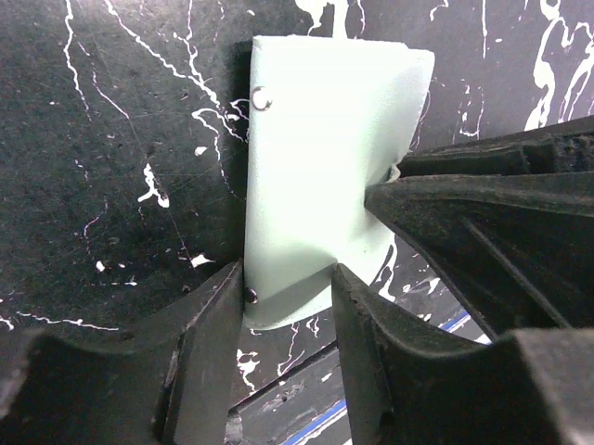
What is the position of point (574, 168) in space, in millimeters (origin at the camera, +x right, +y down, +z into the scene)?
(78, -16, 99)

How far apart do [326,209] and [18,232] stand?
0.097 meters

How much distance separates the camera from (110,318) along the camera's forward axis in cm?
13.0

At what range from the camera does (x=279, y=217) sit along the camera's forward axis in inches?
5.09

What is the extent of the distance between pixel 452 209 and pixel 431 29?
0.267 feet

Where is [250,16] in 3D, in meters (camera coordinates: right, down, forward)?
(-0.012, -0.063, 0.108)

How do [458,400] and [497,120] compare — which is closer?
[458,400]

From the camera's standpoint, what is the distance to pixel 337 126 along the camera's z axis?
12.3 centimetres

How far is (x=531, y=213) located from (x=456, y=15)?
99 mm

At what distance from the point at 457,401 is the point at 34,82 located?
11.1 cm

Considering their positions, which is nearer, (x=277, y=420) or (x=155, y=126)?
(x=155, y=126)

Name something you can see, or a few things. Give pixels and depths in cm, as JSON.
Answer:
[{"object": "card holder", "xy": [316, 158], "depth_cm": 12.4}]

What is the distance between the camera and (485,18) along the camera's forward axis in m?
0.159

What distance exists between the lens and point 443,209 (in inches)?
4.54

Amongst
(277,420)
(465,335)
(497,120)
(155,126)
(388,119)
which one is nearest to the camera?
(155,126)

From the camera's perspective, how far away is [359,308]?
0.094m

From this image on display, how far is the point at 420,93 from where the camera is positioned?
0.138 m

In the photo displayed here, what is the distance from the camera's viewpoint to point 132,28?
9.4 cm
